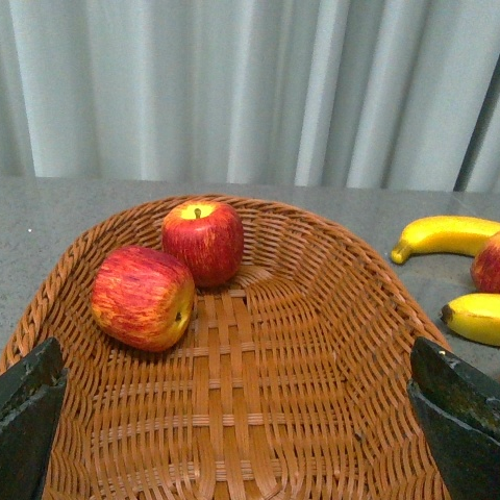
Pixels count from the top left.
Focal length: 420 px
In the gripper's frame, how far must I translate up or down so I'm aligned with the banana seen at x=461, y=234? Down: 12.9 centimeters
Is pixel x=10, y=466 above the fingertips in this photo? No
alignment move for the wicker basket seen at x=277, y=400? Right: 4.5 centimeters / down: 14.0 centimeters
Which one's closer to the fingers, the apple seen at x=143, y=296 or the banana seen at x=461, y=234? The apple
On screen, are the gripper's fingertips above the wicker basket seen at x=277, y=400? Yes
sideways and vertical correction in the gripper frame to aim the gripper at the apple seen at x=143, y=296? Left: 3.9 centimeters / down: 8.2 centimeters
